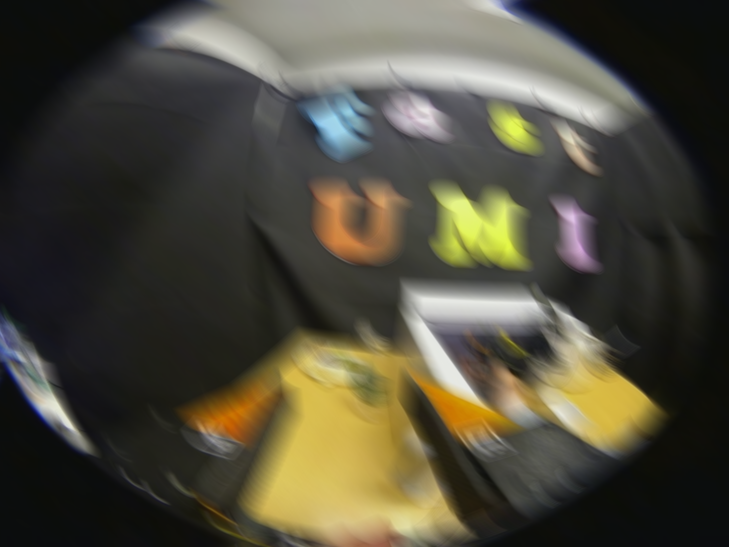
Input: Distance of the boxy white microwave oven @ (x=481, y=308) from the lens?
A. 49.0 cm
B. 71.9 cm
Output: A.
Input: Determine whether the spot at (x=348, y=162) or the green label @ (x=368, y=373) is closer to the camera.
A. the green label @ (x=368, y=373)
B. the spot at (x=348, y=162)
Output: A.
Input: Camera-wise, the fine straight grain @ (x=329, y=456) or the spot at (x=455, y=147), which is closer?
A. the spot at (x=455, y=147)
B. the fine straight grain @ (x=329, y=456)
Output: B.
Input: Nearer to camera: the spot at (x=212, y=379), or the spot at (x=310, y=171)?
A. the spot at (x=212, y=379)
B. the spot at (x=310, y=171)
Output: A.
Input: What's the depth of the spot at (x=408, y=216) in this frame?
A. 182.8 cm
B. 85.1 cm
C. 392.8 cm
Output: B.
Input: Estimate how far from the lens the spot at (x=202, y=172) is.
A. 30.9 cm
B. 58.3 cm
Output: B.
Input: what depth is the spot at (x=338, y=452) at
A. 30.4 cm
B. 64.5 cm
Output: A.
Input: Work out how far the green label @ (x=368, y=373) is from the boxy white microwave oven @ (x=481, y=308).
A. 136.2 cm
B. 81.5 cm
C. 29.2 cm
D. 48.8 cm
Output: C.
